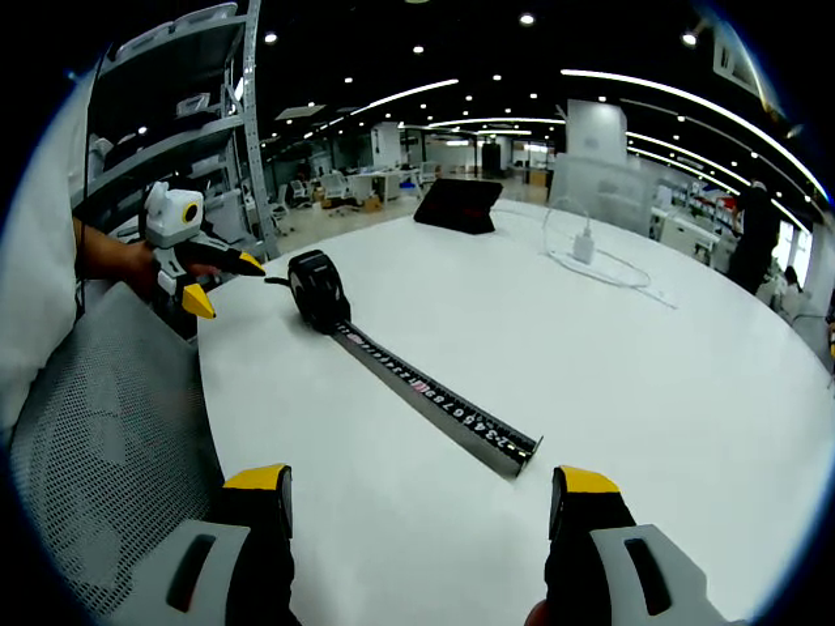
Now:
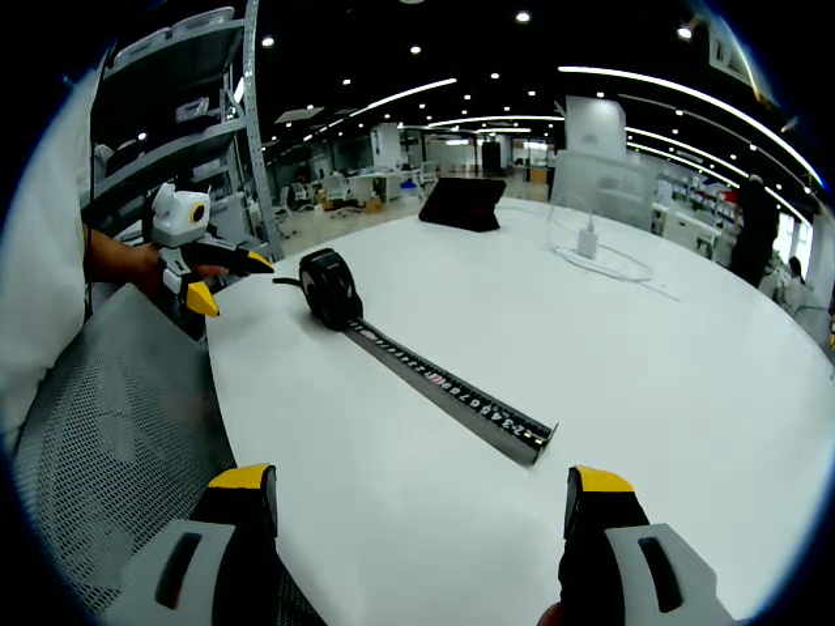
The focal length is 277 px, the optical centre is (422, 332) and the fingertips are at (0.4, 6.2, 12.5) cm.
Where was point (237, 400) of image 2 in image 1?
[226, 402]
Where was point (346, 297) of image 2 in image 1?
[335, 299]
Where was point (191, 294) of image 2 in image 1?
[186, 296]
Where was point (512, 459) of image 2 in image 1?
[496, 471]
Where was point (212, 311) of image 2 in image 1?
[207, 313]
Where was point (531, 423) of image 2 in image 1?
[516, 434]
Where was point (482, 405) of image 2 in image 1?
[466, 415]
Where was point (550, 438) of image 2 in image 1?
[535, 451]
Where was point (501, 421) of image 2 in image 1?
[484, 432]
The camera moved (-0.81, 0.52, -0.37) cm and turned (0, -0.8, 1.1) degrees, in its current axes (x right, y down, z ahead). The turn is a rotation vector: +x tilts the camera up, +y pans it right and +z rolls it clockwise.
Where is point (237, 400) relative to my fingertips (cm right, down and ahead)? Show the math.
In image 1: (226, 402)
Lens distortion: too large to triangulate
Estimated depth ≈ 21.6 cm
Right of the camera ≈ -17.7 cm
Down from the camera ≈ 6.5 cm
Offset = (right, down, depth) − fingertips = (-17.7, 6.5, 21.6) − (0.4, 6.2, 12.5) = (-18.1, 0.3, 9.1) cm
Would closing now pinch that exact spot? no
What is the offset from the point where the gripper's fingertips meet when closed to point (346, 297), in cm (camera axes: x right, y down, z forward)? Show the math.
In image 1: (335, 299)
Lens distortion: small
Without the rotation = (335, 299) rotated by (0, 0.8, -1.1) degrees = (339, 301)
Disparity in x = 339 − 346 = -7 px, too small to triangulate
Estimated depth ≈ 29.5 cm
Right of the camera ≈ -8.3 cm
Down from the camera ≈ -3.9 cm
Offset = (right, down, depth) − fingertips = (-8.3, -3.9, 29.5) − (0.4, 6.2, 12.5) = (-8.7, -10.1, 17.0) cm
Would closing now pinch that exact spot? no
